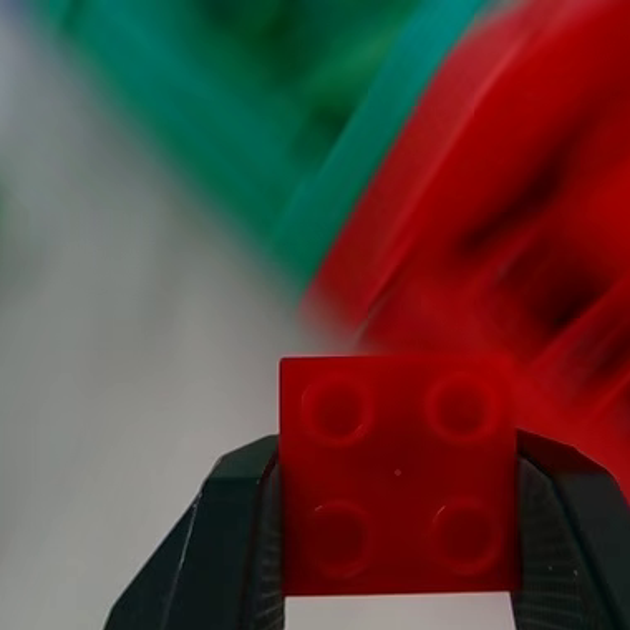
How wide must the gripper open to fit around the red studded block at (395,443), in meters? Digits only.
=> 0.030
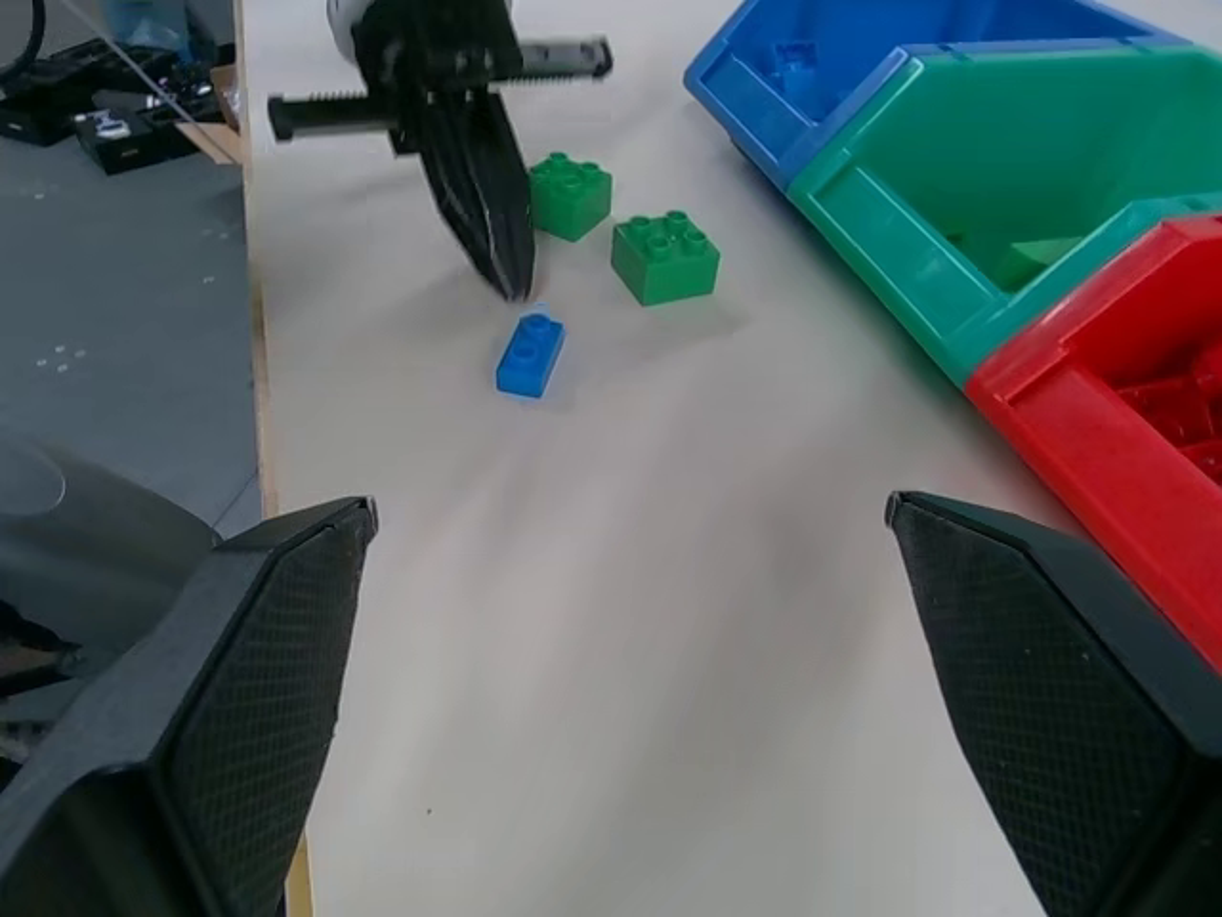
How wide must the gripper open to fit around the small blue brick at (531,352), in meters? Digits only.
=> 0.016
